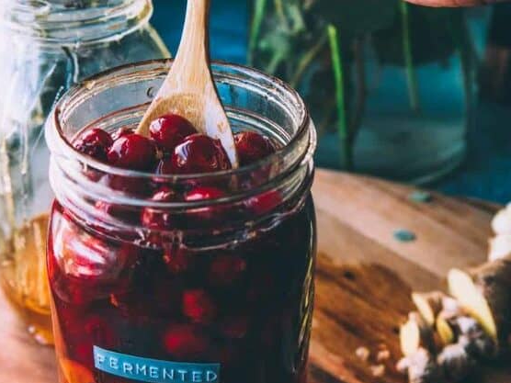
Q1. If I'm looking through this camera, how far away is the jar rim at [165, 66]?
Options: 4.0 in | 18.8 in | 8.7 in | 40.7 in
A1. 18.8 in

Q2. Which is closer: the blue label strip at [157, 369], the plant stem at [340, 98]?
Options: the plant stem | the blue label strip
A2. the blue label strip

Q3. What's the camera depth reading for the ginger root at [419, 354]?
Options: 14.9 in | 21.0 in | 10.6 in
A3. 21.0 in

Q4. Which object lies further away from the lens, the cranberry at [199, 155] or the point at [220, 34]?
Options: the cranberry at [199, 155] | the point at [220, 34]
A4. the point at [220, 34]

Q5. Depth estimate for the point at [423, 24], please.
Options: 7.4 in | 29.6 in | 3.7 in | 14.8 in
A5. 29.6 in

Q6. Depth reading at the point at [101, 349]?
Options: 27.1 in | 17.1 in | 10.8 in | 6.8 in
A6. 17.1 in

